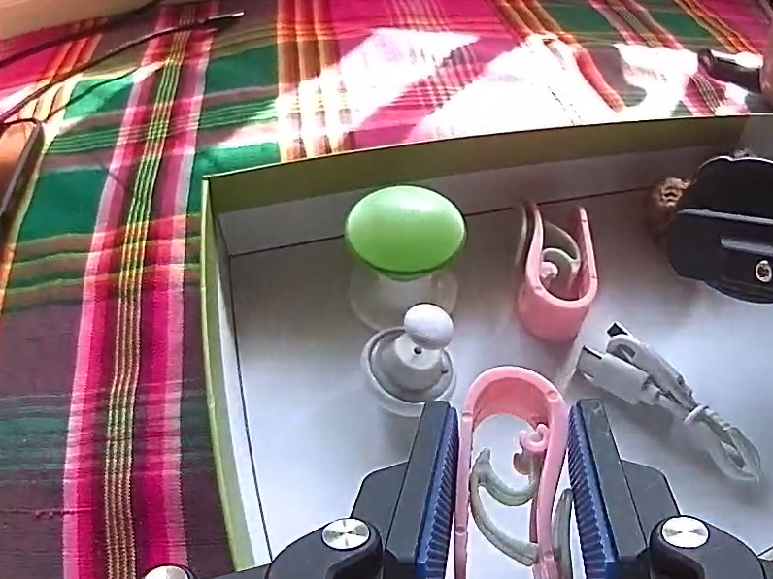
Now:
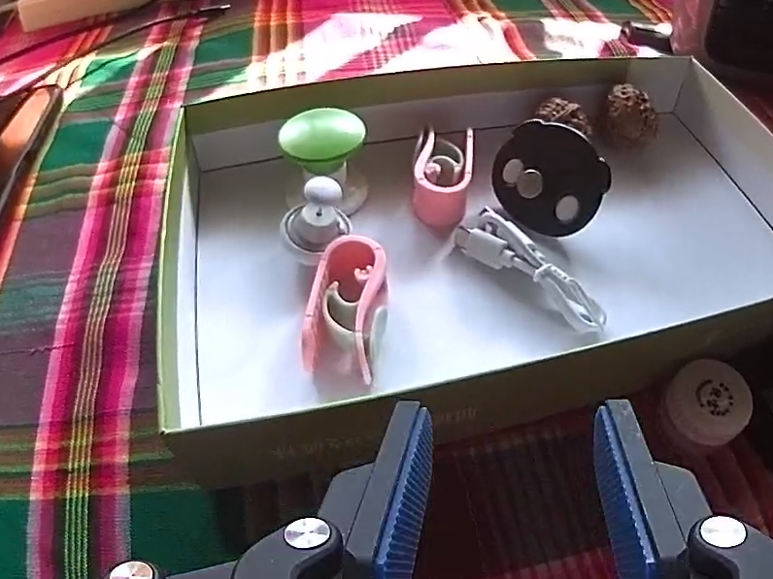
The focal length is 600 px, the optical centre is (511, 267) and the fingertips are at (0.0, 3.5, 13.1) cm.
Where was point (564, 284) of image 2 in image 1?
[720, 428]
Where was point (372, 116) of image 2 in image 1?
[455, 188]
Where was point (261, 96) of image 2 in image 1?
[315, 162]
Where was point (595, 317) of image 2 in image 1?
[756, 467]
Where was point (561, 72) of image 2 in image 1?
[671, 132]
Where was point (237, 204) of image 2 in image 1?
[283, 310]
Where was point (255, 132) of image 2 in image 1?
[306, 210]
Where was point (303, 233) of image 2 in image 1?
[396, 375]
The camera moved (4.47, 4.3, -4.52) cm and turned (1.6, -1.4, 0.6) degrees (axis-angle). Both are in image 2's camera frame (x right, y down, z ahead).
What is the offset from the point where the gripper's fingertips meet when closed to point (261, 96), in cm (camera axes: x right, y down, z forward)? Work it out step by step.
Same point in image 1: (315, 162)
Lens distortion: too large to triangulate
Depth ≈ 21.9 cm
Right of the camera ≈ -10.0 cm
Down from the camera ≈ -6.9 cm
From the fingertips = (right, down, depth) - fingertips = (-10.0, -6.9, 21.9) - (0.0, 3.5, 13.1) = (-10.0, -10.4, 8.8) cm
Between the fingers? no
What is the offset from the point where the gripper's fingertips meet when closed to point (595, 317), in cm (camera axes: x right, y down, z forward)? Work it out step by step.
Same point in image 1: (756, 467)
Lens distortion: too large to triangulate
Depth ≈ 19.6 cm
Right of the camera = (x - centre x) × depth / focal length = (595 - 511) × 19.6 / 600 = 2.7 cm
Down from the camera = (y - centre y) × depth / focal length = (317 - 267) × 19.6 / 600 = 1.6 cm
From the fingertips = (right, down, depth) - fingertips = (2.7, 1.6, 19.6) - (0.0, 3.5, 13.1) = (2.7, -1.9, 6.5) cm
Between the fingers? no
